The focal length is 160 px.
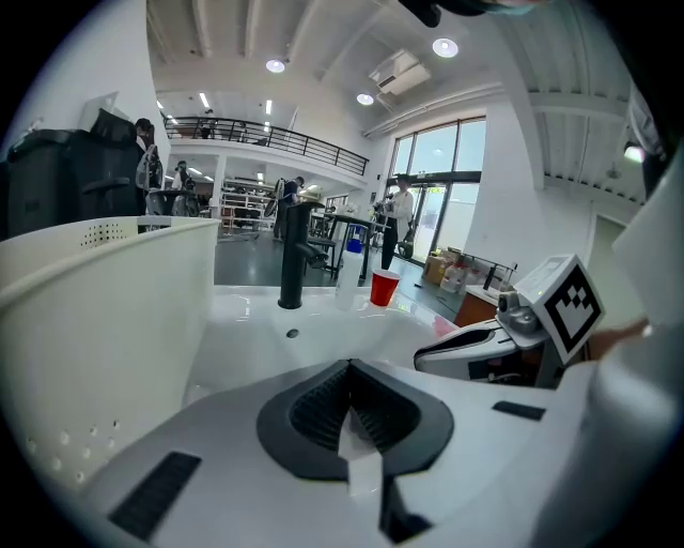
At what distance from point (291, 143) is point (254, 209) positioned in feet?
8.525

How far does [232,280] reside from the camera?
4.522 feet

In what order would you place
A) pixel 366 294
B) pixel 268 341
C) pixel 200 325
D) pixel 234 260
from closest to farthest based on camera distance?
pixel 200 325, pixel 268 341, pixel 366 294, pixel 234 260

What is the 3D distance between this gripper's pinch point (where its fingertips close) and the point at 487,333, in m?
0.153

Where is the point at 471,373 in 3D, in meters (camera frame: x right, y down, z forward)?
(0.114, 0.086, 0.111)

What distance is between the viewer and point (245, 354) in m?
0.223

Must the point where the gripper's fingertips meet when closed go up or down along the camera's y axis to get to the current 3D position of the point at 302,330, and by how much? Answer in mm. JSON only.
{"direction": "down", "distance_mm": 38}

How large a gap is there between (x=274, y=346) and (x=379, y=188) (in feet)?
19.421

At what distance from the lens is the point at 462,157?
9.625 ft

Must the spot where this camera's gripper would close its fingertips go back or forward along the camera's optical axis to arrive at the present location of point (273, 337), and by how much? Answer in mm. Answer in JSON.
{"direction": "forward", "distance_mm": 136}

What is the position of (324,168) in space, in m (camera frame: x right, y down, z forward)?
(-0.722, -3.833, 4.987)

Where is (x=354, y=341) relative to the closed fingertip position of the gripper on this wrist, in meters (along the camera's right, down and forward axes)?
(0.012, 0.082, 0.218)

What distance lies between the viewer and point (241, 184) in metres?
4.332

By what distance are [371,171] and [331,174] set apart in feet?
4.929

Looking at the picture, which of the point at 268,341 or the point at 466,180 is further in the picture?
the point at 466,180

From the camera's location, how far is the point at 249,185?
446.6 centimetres

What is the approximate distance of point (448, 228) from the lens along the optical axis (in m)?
3.514

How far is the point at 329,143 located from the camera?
4.710m

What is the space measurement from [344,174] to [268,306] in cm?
635.1

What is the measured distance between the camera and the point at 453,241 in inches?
134.38

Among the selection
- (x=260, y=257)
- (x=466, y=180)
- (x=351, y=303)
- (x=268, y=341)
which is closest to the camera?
(x=268, y=341)

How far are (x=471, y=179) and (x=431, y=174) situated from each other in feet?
3.874

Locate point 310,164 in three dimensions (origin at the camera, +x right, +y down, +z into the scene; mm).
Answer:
(-1170, -3862, 4747)

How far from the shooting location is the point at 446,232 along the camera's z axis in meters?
3.566

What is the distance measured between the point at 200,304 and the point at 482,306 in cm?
119.5

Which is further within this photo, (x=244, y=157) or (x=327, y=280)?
(x=244, y=157)
